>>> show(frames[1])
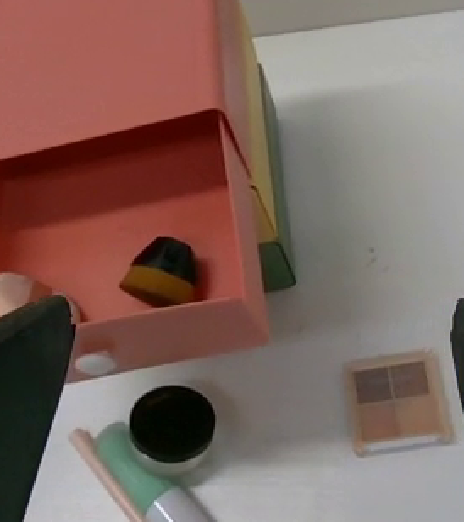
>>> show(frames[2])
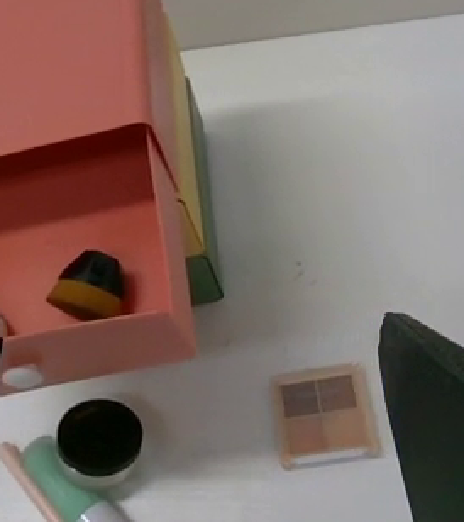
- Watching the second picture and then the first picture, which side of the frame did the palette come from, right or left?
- Left.
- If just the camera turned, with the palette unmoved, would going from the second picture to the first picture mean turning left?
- Yes.
